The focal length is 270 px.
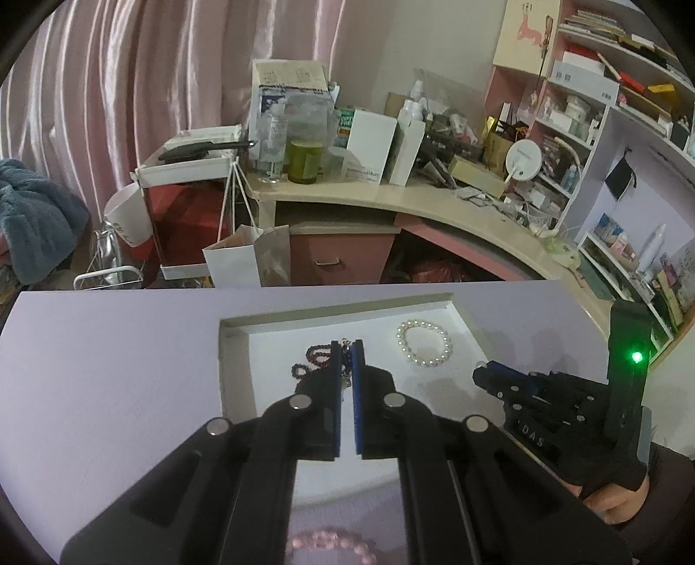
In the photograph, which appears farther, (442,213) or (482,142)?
(482,142)

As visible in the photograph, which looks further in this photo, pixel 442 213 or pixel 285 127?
pixel 442 213

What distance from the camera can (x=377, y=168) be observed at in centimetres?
65.5

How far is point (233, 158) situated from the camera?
436mm

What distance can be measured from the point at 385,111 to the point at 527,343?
2.954ft

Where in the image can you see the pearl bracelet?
(423, 343)

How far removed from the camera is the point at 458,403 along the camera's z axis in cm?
25.5

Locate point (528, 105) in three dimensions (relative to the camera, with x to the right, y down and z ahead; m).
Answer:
(0.692, -0.680, 0.663)

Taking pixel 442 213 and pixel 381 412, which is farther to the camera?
pixel 442 213

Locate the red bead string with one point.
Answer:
[312, 360]

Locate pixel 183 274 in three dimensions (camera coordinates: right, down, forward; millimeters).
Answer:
(-397, -25, 563)

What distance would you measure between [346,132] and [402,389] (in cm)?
60.6

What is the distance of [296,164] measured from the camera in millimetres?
559

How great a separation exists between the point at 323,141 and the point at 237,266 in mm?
360

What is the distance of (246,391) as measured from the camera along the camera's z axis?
22.6cm

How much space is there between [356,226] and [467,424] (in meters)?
0.648

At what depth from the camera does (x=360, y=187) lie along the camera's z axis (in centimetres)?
65.1

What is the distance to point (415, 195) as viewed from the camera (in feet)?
2.274

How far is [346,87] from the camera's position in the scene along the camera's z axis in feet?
2.433
